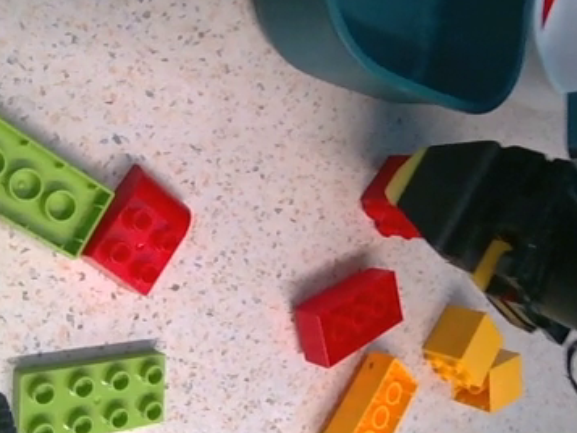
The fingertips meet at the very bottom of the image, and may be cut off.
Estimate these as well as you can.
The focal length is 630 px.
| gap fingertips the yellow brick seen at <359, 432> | 277 millimeters |
